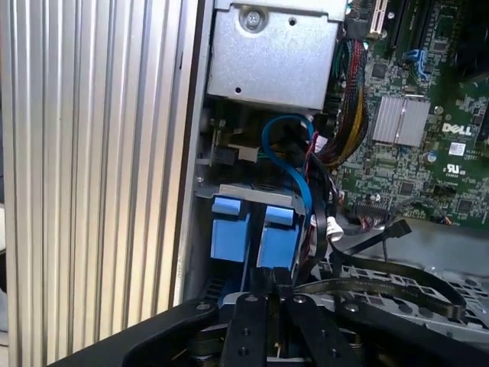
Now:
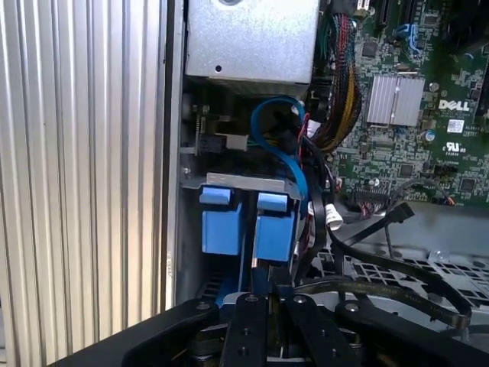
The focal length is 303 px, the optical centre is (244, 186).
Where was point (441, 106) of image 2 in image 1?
[444, 129]
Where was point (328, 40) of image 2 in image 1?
[340, 60]
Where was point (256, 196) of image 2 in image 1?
[264, 208]
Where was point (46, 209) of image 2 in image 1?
[56, 201]
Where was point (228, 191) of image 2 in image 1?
[238, 202]
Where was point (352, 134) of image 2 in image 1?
[357, 150]
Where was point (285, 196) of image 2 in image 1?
[291, 211]
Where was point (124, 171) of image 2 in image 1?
[134, 170]
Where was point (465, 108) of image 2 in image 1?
[467, 132]
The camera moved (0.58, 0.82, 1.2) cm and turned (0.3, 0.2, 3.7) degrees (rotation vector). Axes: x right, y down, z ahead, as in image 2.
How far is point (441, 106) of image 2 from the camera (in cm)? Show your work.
Match in image 1: (444, 129)
Lens distortion: small
Corrected for the turn = (444, 129) rotated by (-0.3, -0.2, -3.7) degrees = (438, 118)
Disparity in y = 118 - 106 = 12 px
Pixels from centre = 118 - 186 = -68 px
Depth = (focal length * move down - pixels from centre * move ahead) / disparity = (303 * 0.82 - (-68) * 1.2) / 12 = (248.46 - (-81.6)) / 12 = 330.06 / 12 = 27.5 cm
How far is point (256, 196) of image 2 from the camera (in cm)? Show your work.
Match in image 1: (264, 208)
Lens distortion: small
Corrected for the turn = (264, 208) rotated by (-0.3, -0.2, -3.7) degrees = (264, 208)
Disparity in y = 208 - 196 = 12 px
Pixels from centre = 208 - 186 = 22 px
Depth = (focal length * move down - pixels from centre * move ahead) / disparity = (303 * 0.82 - 22 * 1.2) / 12 = (248.46 - 26.4) / 12 = 222.06 / 12 = 18.5 cm
